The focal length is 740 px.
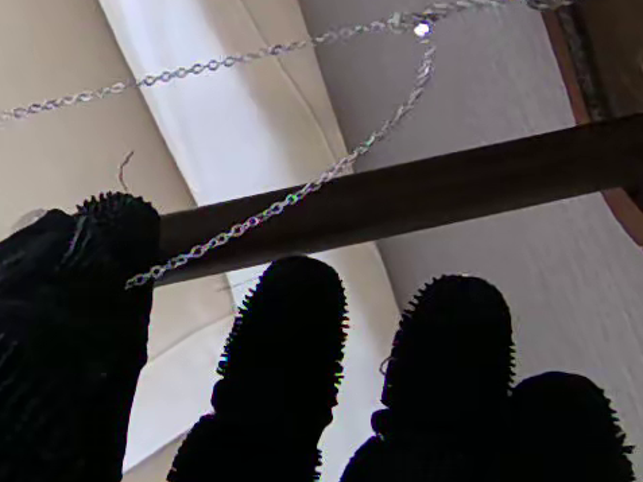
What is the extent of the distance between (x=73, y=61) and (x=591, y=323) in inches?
10.58

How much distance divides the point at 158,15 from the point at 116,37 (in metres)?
0.025

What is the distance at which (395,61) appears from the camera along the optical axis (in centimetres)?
29.3

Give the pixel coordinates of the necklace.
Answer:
(236,57)

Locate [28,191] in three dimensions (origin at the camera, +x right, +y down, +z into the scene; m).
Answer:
(-0.135, -0.023, 0.323)

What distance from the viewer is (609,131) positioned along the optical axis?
162mm

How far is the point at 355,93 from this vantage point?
0.340 m

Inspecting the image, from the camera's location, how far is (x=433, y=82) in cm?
27.0

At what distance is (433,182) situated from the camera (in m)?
0.157

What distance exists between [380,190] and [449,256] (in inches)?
5.01

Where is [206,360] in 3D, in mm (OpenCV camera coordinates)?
(-52, 53, 327)

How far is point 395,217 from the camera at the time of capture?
154 millimetres

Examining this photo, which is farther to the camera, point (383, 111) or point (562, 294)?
point (383, 111)

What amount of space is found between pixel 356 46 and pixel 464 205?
182mm

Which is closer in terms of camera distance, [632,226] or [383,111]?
[632,226]

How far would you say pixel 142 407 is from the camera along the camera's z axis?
0.315 metres

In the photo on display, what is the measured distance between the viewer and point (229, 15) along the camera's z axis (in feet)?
1.273
